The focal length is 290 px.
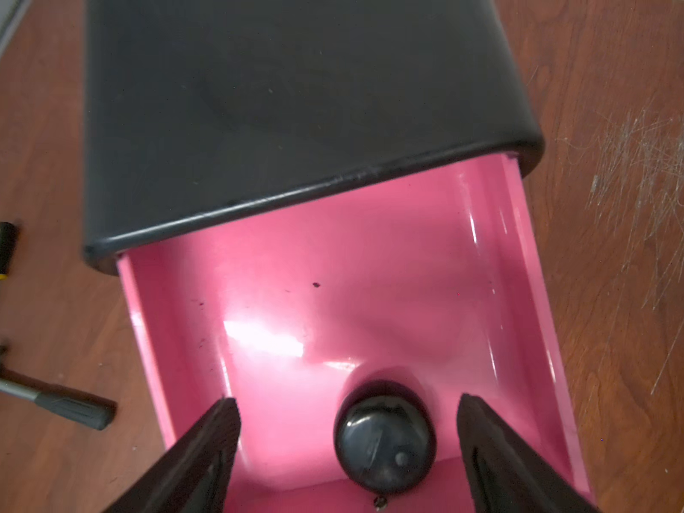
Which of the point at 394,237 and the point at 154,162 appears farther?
the point at 394,237

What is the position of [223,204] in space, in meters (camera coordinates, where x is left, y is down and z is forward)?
(0.041, -0.017, 0.100)

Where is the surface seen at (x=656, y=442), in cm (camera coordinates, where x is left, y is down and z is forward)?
(-24.6, 13.5, 21.8)

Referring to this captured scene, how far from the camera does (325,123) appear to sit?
0.332ft

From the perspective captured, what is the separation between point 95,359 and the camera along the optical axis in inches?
11.66

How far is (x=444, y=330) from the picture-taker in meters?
0.142

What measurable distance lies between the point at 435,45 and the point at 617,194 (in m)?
0.261

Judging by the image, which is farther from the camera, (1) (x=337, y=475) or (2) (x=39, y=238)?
(2) (x=39, y=238)

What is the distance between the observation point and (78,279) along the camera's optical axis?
0.312 metres

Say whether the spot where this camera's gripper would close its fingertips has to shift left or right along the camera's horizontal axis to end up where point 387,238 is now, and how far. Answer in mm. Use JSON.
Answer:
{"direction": "right", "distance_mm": 19}

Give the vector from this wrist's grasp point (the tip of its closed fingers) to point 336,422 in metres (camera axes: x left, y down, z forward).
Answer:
(0.006, 0.027, 0.048)

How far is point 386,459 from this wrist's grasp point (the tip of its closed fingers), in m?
0.054

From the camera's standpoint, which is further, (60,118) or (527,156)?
(60,118)

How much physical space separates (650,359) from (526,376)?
195 millimetres

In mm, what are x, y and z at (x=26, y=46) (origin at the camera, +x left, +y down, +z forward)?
(400, -250, 374)

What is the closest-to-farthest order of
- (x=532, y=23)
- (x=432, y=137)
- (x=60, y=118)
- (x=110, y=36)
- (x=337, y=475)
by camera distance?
(x=432, y=137) → (x=110, y=36) → (x=337, y=475) → (x=532, y=23) → (x=60, y=118)

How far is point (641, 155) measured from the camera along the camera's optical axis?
0.253m

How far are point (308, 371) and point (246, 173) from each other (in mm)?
97

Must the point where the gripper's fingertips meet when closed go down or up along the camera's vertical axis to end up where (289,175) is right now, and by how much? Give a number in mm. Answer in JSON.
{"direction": "up", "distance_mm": 75}

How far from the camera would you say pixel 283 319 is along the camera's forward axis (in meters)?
0.150

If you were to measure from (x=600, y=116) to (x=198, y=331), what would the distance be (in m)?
0.375

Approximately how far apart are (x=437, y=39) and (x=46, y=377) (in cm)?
43.0

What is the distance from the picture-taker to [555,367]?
0.357 feet

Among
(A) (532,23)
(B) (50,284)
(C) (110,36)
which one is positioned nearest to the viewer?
(C) (110,36)

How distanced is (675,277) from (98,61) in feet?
1.336

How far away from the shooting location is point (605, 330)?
23.5 centimetres

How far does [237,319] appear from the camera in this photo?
15.2 cm
